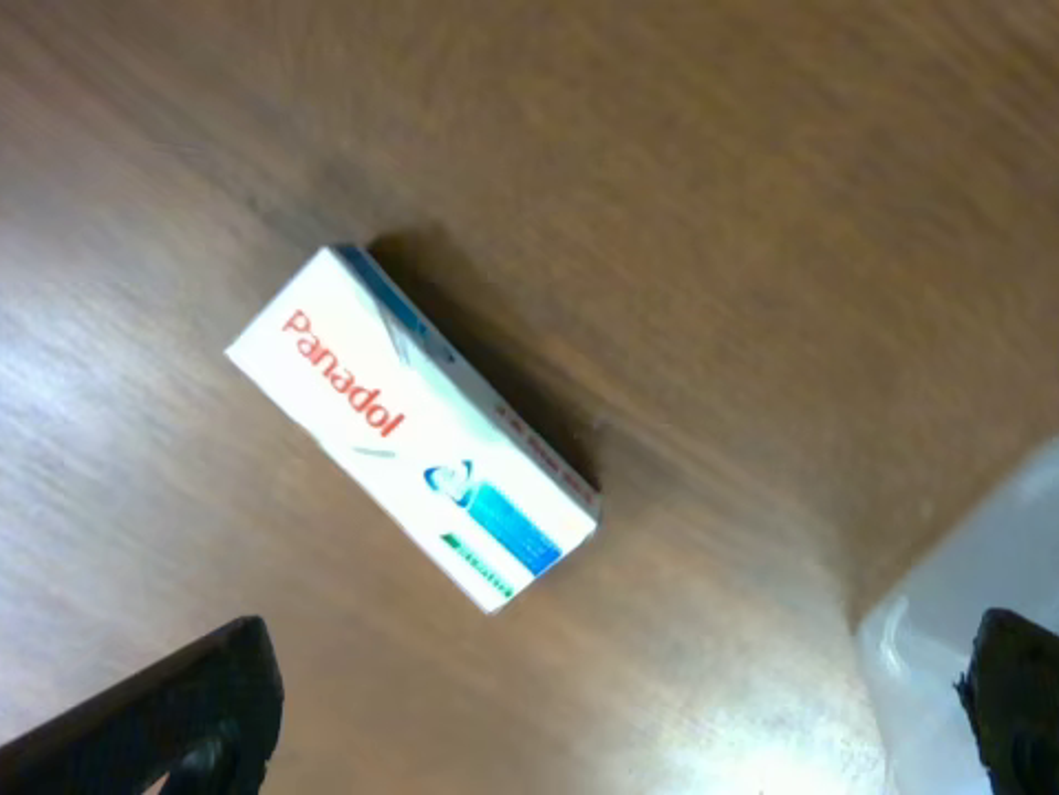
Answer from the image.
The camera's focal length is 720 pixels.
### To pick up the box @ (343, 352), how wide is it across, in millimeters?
It's about 51 millimeters across.

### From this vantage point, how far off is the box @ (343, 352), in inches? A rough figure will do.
The depth is 9 inches.

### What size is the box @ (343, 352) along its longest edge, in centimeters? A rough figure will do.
Somewhere around 12 centimeters.

